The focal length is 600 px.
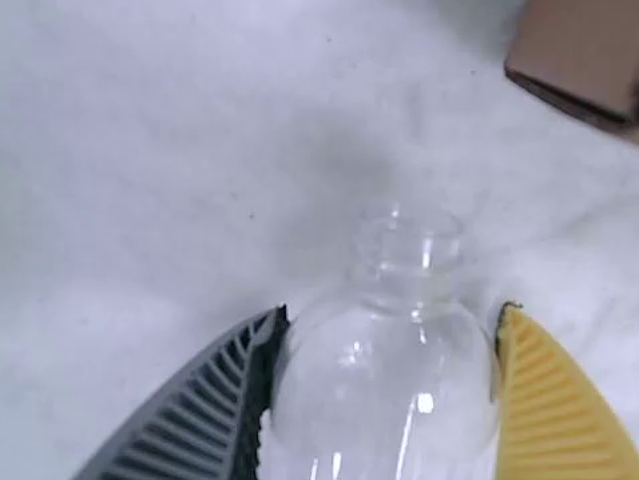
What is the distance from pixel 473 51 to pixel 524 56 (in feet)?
0.05

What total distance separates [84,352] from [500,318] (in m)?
0.09

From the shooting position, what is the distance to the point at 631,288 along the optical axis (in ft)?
0.41

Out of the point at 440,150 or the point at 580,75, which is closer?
the point at 580,75

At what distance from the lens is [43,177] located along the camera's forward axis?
12.3cm

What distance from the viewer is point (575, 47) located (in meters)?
0.08

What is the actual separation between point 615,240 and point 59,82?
0.11 metres

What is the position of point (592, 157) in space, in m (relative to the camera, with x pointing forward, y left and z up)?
(0.116, -0.054, 0.016)

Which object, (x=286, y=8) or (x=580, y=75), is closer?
(x=580, y=75)

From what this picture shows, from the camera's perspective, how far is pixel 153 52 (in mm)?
113

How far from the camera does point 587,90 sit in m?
0.07

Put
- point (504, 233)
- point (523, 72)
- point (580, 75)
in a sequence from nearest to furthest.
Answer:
point (580, 75), point (523, 72), point (504, 233)

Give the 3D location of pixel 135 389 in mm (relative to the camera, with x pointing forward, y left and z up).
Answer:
(139, 41, -34)

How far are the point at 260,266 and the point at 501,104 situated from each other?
5.8 cm

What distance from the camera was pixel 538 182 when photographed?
11.9cm

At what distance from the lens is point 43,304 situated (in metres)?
0.13

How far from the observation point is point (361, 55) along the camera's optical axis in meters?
0.11
